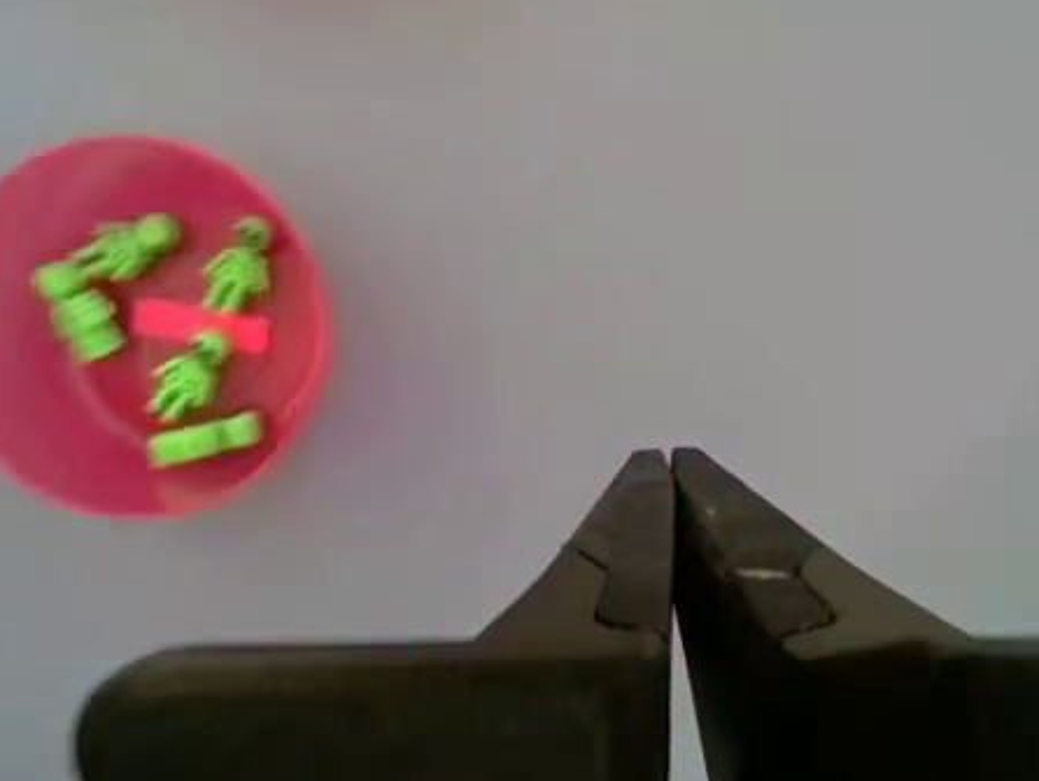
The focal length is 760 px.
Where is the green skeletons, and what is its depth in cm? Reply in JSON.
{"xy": [192, 381], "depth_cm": 26.0}
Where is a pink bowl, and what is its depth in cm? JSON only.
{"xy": [10, 427], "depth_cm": 23.8}
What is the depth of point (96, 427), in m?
0.260
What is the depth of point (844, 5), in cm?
28.1
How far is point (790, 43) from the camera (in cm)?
28.1
